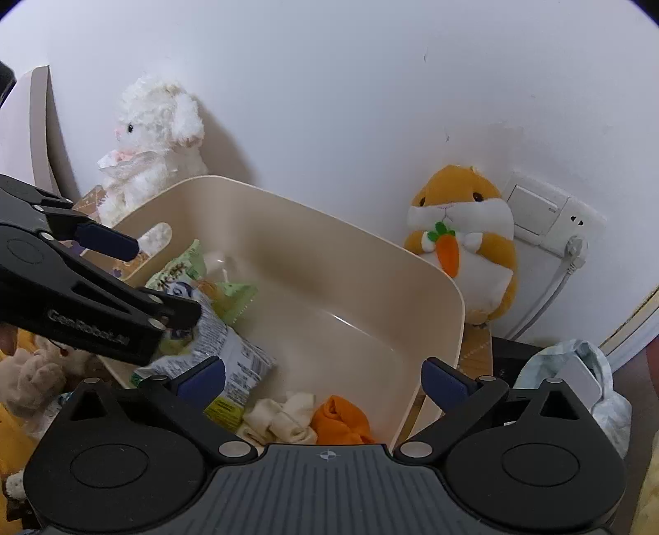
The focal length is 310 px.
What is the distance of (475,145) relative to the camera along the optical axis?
0.28 metres

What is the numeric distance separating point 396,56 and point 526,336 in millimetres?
470

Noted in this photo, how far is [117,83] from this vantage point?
27.0 cm

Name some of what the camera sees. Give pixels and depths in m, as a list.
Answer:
- orange cloth [342,420]: 0.230 m

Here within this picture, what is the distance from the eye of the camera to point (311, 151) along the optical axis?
33.2cm

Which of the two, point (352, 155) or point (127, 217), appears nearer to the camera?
point (127, 217)

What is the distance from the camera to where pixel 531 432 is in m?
0.05

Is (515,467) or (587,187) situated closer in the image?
(515,467)

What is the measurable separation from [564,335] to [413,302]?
394mm

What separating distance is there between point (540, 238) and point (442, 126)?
7.81 inches

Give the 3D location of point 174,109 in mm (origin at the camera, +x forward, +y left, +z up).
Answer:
(264, 181, 202)

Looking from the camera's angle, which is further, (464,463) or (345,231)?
(345,231)

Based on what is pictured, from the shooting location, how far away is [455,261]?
279mm

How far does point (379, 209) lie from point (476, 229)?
13.3cm

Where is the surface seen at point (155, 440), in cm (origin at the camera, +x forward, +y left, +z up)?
(5.2, 4.0, -3.3)

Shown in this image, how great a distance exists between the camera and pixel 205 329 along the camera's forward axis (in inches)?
8.65

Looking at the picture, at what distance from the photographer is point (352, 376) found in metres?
0.28

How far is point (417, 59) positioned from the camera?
235 mm
